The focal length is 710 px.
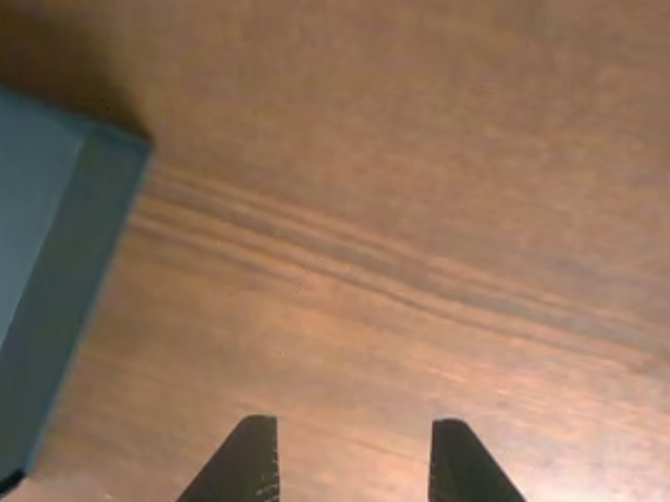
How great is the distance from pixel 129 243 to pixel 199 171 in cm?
5.1

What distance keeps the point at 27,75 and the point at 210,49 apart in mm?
96

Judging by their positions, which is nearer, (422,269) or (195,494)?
(195,494)

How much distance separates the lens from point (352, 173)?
13.85 inches

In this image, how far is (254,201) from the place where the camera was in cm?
35.6

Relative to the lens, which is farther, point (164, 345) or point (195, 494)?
point (164, 345)

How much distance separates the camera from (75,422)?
0.368 m

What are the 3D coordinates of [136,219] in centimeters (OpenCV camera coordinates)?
(-10.0, -1.6, 36.0)

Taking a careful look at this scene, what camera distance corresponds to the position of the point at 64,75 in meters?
0.359

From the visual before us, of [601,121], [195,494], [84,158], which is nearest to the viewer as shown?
[195,494]

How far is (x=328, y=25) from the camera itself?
13.74 inches

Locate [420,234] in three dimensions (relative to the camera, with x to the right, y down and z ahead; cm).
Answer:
(4.2, -0.9, 35.1)

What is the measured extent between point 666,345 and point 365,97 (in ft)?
0.629

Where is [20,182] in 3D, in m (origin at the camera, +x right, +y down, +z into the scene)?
(-0.123, -0.027, 0.278)

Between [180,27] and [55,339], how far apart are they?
0.163 m

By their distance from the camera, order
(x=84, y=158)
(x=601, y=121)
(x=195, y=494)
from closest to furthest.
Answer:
(x=195, y=494), (x=84, y=158), (x=601, y=121)

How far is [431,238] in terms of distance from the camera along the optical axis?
35.1 centimetres

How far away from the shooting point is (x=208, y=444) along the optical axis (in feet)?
1.193

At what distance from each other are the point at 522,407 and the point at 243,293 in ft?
0.488

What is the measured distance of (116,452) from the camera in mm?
367

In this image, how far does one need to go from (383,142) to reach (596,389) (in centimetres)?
16.0

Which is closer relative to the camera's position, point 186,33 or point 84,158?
point 84,158

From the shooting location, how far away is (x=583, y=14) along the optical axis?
34.0cm
